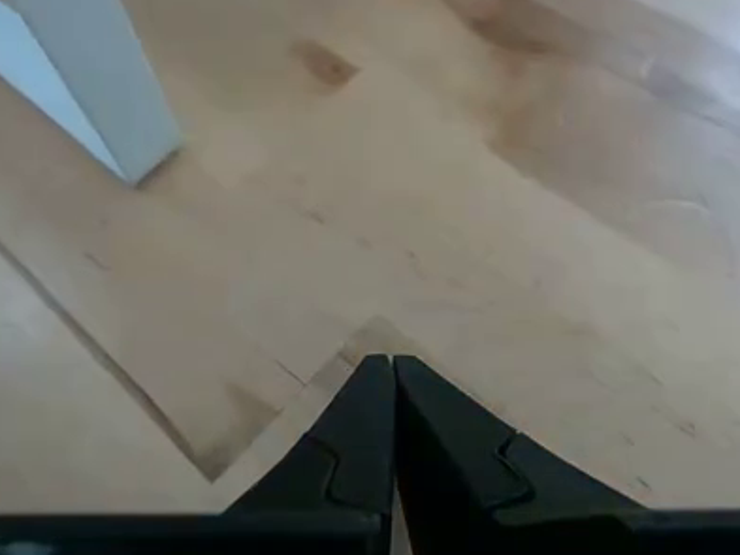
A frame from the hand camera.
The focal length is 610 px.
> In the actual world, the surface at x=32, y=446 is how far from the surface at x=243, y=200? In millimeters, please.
62 millimetres.
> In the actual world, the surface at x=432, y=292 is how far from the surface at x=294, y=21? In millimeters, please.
80 millimetres.
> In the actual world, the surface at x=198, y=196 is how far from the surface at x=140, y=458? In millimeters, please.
55 millimetres.
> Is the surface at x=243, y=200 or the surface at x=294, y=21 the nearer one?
The surface at x=243, y=200.
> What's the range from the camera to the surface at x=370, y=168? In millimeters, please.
130 millimetres.
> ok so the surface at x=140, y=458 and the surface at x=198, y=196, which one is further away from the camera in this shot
The surface at x=198, y=196.
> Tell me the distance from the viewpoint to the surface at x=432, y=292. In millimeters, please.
116 millimetres.
